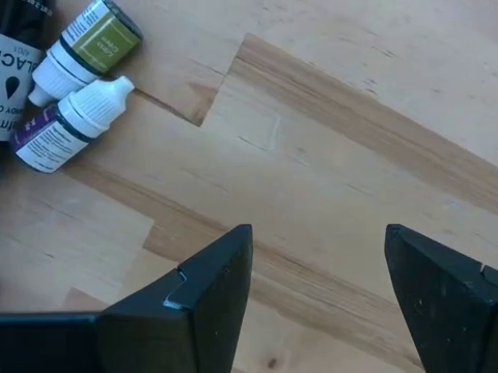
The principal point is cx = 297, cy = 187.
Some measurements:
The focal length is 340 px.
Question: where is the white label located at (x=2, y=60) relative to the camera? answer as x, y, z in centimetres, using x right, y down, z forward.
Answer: (-9.9, -4.3, 11.4)

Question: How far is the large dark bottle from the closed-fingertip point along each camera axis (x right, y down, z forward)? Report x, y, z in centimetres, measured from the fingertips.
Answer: (-10.8, -7.3, 0.3)

